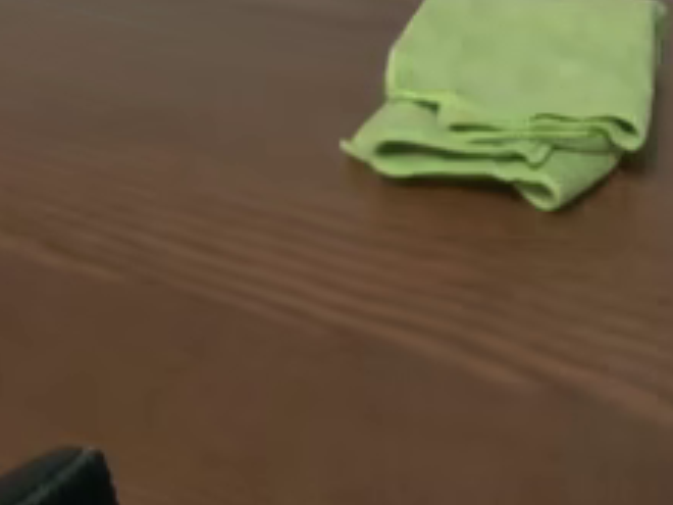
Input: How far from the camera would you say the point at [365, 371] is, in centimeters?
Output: The depth of the point at [365, 371] is 35.1 cm.
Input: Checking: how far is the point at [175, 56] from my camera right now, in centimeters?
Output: The distance between the lens and the point at [175, 56] is 54.4 cm.
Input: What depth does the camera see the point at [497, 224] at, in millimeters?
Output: The range from the camera to the point at [497, 224] is 410 mm.
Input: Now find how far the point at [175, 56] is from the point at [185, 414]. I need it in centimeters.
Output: Measured in 3D, the distance from the point at [185, 414] to the point at [175, 56] is 25.4 cm.
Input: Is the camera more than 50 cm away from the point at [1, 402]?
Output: no
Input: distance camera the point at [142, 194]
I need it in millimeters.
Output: From the lens, the point at [142, 194] is about 445 mm away.
